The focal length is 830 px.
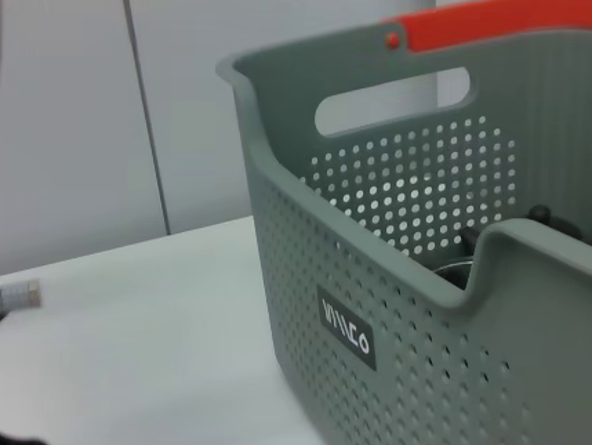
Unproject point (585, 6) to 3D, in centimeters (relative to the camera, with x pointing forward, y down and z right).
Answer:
(52.7, -13.1, 17.6)

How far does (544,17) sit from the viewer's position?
54.3cm

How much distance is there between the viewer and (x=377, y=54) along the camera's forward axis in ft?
1.717

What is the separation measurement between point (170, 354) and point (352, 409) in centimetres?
20.2

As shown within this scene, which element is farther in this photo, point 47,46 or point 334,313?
point 47,46

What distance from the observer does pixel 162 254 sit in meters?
0.695

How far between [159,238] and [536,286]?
53.0 cm

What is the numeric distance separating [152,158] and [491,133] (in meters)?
0.301

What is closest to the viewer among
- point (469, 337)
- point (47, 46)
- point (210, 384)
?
point (469, 337)

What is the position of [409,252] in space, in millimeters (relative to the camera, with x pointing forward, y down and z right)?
(572, 20, 77)

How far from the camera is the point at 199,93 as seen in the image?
72.2 centimetres

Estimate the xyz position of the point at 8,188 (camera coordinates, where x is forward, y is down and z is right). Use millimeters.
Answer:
(694, -28, -239)

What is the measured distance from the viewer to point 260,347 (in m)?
0.546

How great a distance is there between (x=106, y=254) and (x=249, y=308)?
174 mm

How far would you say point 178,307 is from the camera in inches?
23.93

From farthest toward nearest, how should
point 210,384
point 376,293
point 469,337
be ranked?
point 210,384, point 376,293, point 469,337

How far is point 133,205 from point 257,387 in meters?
0.287

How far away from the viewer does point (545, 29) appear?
54.5 cm

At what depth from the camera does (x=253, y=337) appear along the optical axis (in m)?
0.558

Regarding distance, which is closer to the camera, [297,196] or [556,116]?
[297,196]

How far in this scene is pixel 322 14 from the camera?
2.415 ft

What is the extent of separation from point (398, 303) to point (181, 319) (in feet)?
1.003

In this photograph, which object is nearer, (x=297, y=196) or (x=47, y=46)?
(x=297, y=196)
